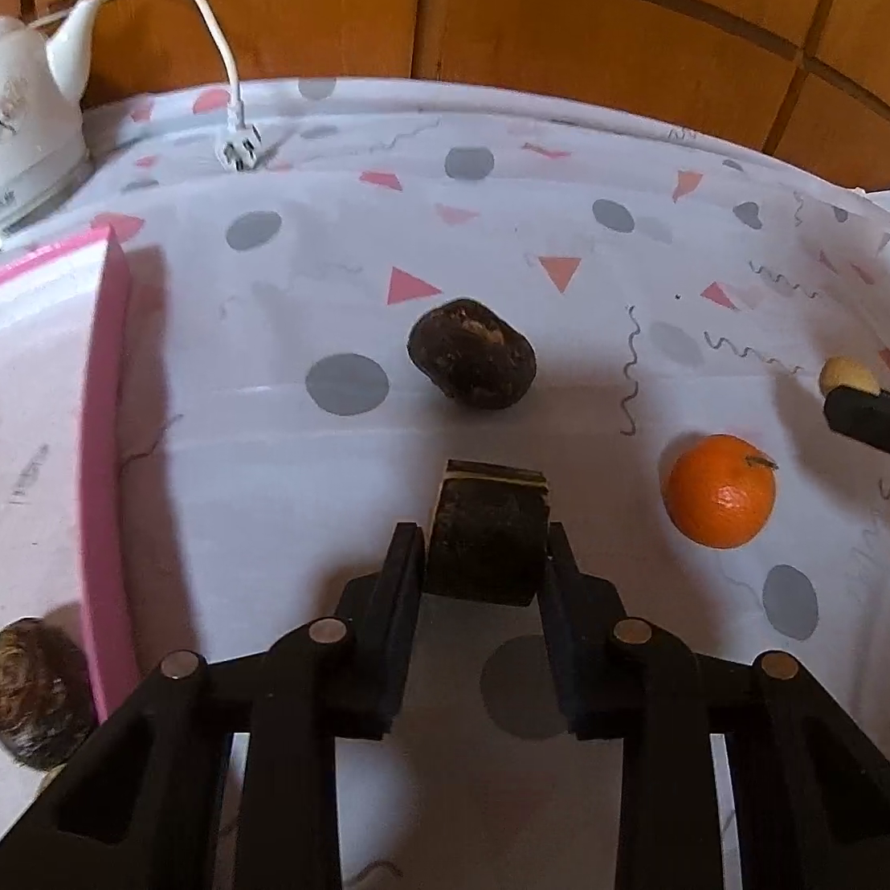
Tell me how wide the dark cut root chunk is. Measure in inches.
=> About 1.0 inches
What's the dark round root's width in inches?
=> About 1.8 inches
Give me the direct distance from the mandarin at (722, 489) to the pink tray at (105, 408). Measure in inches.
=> About 8.2 inches
